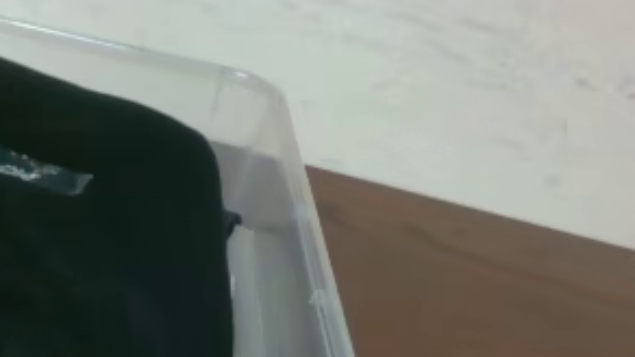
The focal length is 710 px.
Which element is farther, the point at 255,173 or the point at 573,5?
the point at 573,5

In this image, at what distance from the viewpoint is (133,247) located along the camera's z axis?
213mm

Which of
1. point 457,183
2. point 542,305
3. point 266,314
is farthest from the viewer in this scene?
point 457,183

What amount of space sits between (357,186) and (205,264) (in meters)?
0.419

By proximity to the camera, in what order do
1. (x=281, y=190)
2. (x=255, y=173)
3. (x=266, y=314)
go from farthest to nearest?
(x=255, y=173) → (x=281, y=190) → (x=266, y=314)

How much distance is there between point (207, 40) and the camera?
0.590 metres

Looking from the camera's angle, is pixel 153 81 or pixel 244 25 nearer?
pixel 153 81

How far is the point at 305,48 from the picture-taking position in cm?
60.1

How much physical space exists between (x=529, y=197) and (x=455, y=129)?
0.328 feet

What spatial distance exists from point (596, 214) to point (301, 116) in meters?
0.291

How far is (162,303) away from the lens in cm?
20.0

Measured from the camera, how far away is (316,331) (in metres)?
0.197

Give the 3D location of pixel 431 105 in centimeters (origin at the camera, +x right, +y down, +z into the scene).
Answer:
(9.4, -6.1, 63.4)

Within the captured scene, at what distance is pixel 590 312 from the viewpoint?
56.4 cm

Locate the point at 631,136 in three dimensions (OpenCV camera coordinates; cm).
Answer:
(26.8, -3.5, 66.0)

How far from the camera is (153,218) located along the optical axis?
23.1 cm

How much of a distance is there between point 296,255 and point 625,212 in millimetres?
537

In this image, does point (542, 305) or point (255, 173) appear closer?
point (255, 173)

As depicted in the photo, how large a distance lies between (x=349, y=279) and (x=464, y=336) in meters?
0.084

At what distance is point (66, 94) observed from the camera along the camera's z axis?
271mm

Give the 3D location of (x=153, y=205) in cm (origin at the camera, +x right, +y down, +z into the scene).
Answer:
(-5.7, 0.9, 23.7)

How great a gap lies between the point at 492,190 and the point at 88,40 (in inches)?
16.90

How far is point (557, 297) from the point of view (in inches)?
22.38
